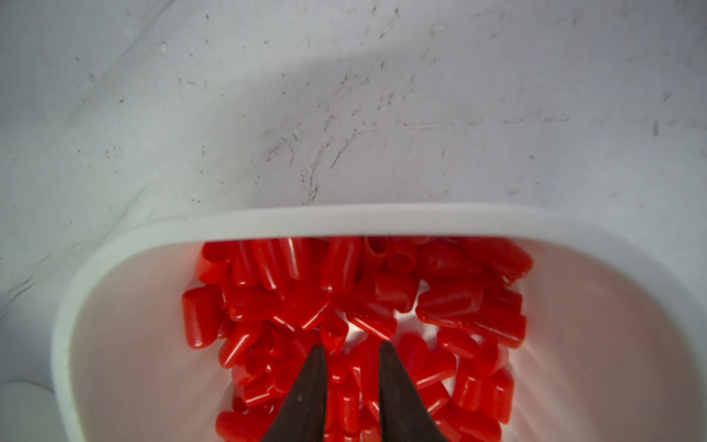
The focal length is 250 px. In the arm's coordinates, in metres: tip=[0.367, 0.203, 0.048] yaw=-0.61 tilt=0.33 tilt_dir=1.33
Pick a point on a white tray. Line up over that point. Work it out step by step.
White tray: at (363, 218)
Going straight down, the gripper lands at: (355, 327)
Gap right in the image ~ 0.006 m
Gap up in the image ~ 0.056 m
Image right, in the arm's axes = (cos(yaw), sin(yaw)) = (cos(-0.61), sin(-0.61)) = (0.820, -0.573)
Image up, in the arm's axes = (-sin(yaw), cos(yaw)) = (0.573, 0.820)
Move = gap right * image right + gap up * image up = 0.006 * (0.820, -0.573) + 0.056 * (0.573, 0.820) = (0.037, 0.042) m
New position = tip + move = (0.367, 0.203) + (0.037, 0.042) = (0.404, 0.245) m
Distance to move = sqrt(0.037**2 + 0.042**2) = 0.056 m
Lined up to begin with (within 0.02 m)? 0.056 >= 0.02, so no
